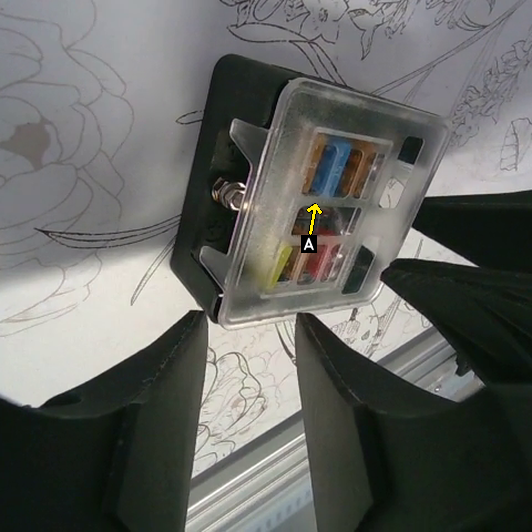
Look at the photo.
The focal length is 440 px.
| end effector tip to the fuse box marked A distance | 0.048 m |
